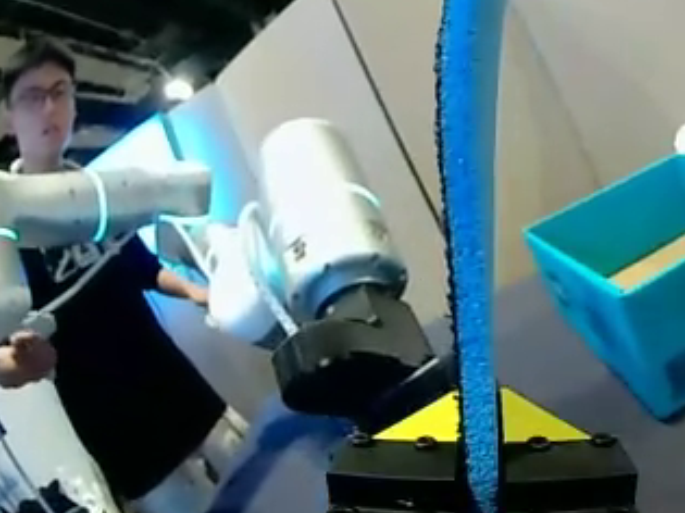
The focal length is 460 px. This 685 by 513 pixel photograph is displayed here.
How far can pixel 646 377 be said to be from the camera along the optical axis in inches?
12.61

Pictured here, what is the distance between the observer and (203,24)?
5.46 metres

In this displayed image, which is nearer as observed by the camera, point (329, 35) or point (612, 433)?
point (612, 433)

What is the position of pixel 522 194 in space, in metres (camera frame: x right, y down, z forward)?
(0.687, -0.238, 1.649)

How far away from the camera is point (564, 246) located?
0.65 metres

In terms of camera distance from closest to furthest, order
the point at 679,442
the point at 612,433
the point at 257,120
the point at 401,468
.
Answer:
the point at 401,468 → the point at 679,442 → the point at 612,433 → the point at 257,120

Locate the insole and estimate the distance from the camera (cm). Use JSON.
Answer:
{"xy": [477, 124], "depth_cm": 6.4}

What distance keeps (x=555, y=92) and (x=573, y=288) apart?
1.52m

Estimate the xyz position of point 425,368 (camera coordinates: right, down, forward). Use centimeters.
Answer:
(4.8, 6.9, 27.4)

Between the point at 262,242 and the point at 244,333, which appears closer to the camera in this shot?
the point at 262,242

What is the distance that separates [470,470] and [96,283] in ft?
3.37

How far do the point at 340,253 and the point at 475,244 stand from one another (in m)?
0.26

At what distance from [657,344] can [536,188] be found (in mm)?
1480

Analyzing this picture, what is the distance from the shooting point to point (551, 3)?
153.2cm

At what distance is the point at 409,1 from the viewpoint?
5.145 feet

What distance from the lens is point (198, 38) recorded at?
18.164 ft

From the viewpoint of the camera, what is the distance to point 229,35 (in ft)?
18.78

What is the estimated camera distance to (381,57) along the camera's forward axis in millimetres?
1574
